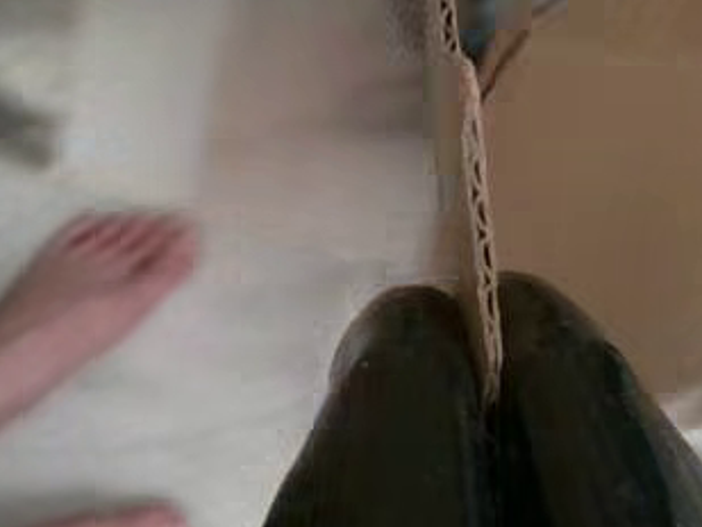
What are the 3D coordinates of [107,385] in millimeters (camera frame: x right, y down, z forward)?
(-176, 88, 680)

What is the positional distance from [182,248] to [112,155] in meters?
0.097

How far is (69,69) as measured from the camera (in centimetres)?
73.1

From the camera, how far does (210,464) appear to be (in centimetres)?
66.3

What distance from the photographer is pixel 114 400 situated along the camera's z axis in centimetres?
67.8

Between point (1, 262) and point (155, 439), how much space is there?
0.182 m

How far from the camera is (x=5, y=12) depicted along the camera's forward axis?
752mm

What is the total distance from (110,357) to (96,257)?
75 millimetres

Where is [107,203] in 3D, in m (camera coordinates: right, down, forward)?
(-0.183, -0.046, 0.702)

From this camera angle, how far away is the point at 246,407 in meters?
0.666

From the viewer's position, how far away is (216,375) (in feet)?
2.204

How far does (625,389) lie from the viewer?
0.226 ft

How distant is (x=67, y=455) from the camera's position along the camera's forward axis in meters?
0.676

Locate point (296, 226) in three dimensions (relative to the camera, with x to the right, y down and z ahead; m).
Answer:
(-0.040, -0.028, 0.685)

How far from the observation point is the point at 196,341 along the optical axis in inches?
26.66

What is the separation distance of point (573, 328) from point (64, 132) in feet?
2.281
